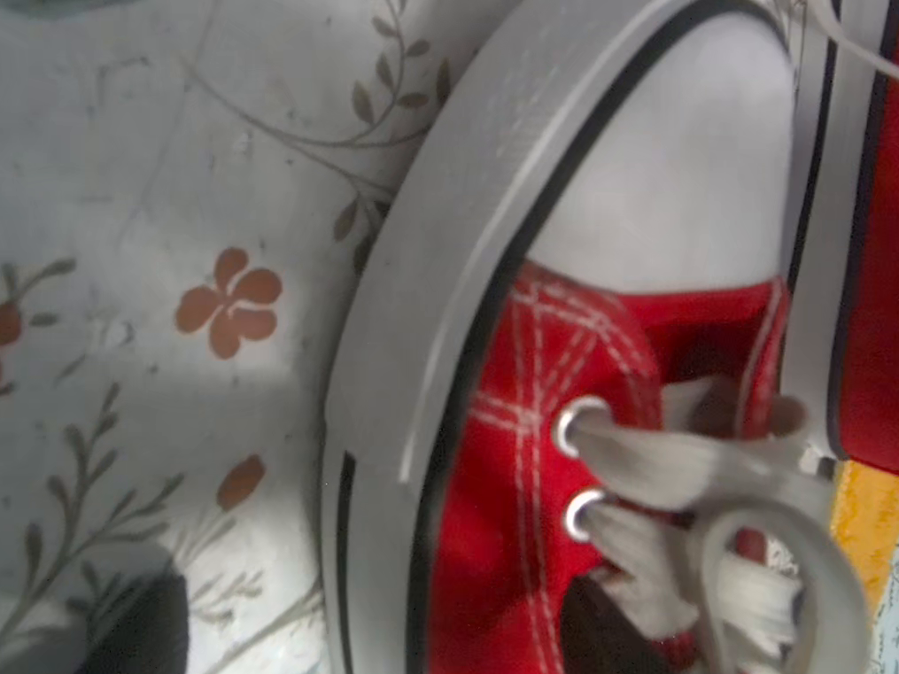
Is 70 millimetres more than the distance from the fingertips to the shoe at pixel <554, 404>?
yes
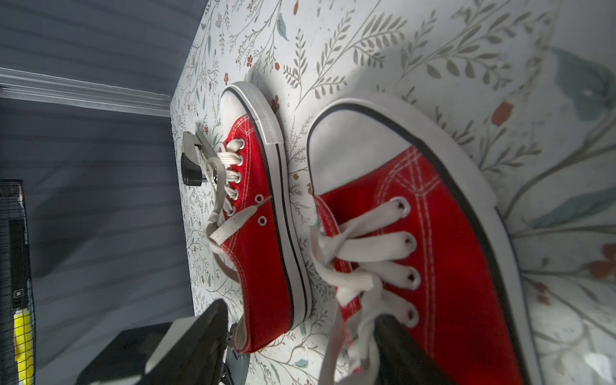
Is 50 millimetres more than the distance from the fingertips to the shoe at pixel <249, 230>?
no
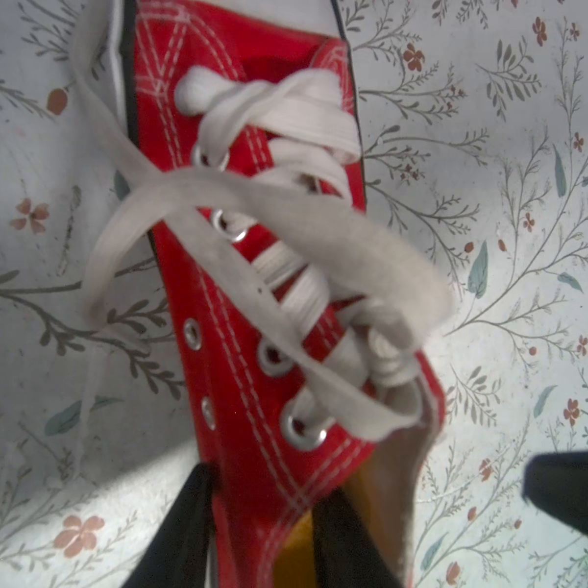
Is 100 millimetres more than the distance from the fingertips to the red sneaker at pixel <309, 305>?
yes
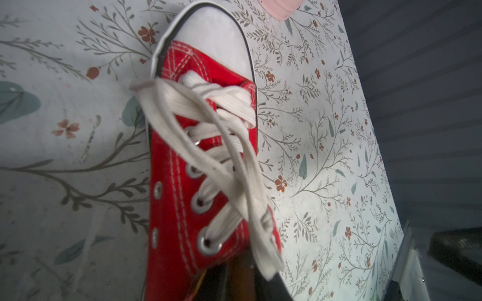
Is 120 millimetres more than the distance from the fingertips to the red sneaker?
yes
